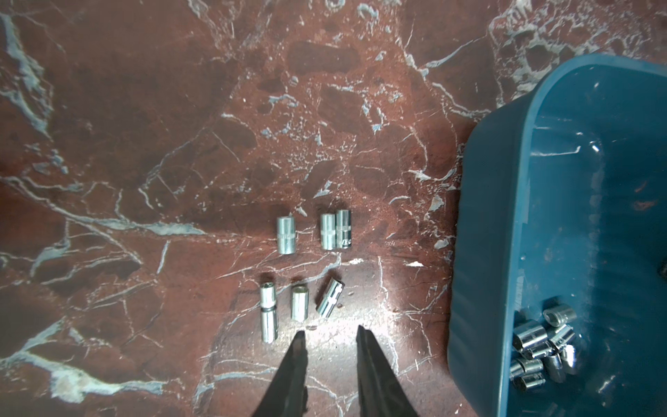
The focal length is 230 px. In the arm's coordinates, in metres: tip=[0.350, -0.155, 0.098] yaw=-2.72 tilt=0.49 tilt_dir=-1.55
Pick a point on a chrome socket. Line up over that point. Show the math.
Chrome socket: at (334, 288)
Spot straight below the gripper: (311, 277)
Error right in the picture ≈ 0.016 m
Error up in the picture ≈ -0.006 m
Picture right, in the arm's axes = (cos(yaw), sin(yaw)) = (cos(-2.72), sin(-2.72)) = (-0.912, -0.409)
Picture up, in the arm's axes = (-sin(yaw), cos(yaw)) = (0.409, -0.912)
Move = error right · picture right + error up · picture up = 0.016 · (-0.912, -0.409) + (-0.006) · (0.409, -0.912) = (-0.017, -0.001) m
Target = tip + move = (0.350, -0.155) + (-0.017, -0.001) = (0.333, -0.156) m
Distance to move = √((-0.017)² + (-0.001)²) = 0.017 m
Already lined up (within 0.02 m)? 0.017 < 0.02, so yes
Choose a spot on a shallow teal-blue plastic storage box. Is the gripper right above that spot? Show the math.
Shallow teal-blue plastic storage box: at (563, 204)
Spot straight below the gripper: (311, 277)
Error right in the picture ≈ 0.223 m
Error up in the picture ≈ 0.049 m
Picture right, in the arm's axes = (cos(yaw), sin(yaw)) = (cos(-2.72), sin(-2.72)) = (-0.912, -0.409)
Picture up, in the arm's axes = (-sin(yaw), cos(yaw)) = (0.409, -0.912)
Move = error right · picture right + error up · picture up = 0.223 · (-0.912, -0.409) + 0.049 · (0.409, -0.912) = (-0.183, -0.136) m
Target = tip + move = (0.350, -0.155) + (-0.183, -0.136) = (0.167, -0.291) m
Distance to move = √((-0.183)² + (-0.136)²) = 0.228 m
Lined up (within 0.02 m)? 0.228 ≥ 0.02, so no
